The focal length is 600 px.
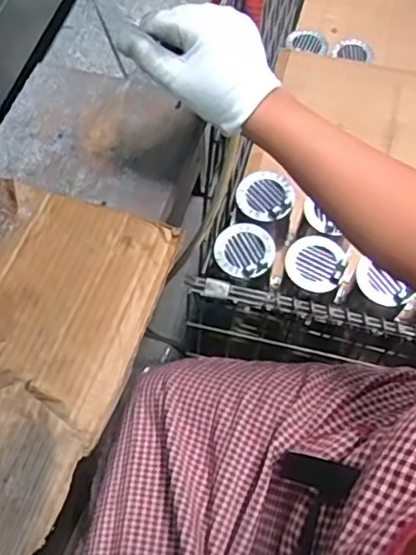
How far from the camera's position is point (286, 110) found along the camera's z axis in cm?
49.2

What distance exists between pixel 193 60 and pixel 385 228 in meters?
0.202

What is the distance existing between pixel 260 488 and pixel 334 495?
11.7cm

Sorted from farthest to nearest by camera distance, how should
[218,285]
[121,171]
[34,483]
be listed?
[218,285] → [121,171] → [34,483]

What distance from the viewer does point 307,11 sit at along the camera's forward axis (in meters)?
1.378

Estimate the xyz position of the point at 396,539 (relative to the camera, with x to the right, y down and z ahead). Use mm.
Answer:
(81, 113, 258)

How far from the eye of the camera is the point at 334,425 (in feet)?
1.854

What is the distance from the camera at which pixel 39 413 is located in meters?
0.471

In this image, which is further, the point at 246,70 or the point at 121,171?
the point at 121,171

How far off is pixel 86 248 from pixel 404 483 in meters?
0.340

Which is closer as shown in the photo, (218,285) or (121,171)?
(121,171)

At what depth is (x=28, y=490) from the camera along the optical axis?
1.470 ft

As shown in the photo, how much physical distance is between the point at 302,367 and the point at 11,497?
324 mm

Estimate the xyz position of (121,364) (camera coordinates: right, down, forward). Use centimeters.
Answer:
(-7.1, 7.2, 48.9)

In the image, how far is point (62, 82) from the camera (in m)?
0.643

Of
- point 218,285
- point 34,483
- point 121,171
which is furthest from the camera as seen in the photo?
point 218,285

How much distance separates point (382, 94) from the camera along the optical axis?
3.609 feet

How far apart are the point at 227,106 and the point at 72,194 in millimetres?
184

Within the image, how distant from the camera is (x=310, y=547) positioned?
1.536ft

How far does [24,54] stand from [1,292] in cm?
31.0

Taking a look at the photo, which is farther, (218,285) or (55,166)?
(218,285)

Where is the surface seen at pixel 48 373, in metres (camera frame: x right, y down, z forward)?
(-0.131, 0.079, 0.485)

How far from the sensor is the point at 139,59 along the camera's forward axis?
0.482 metres
